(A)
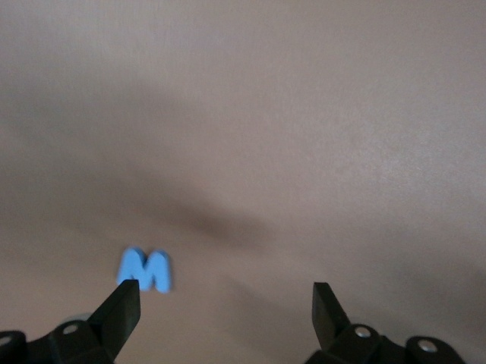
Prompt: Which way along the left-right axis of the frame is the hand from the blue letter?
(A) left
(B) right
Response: B

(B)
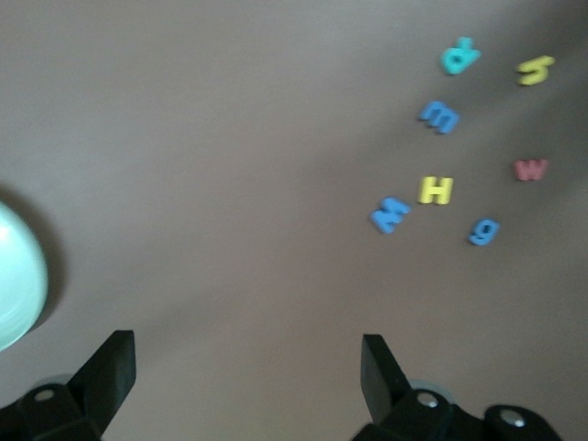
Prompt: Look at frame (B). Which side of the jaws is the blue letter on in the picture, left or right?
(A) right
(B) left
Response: A

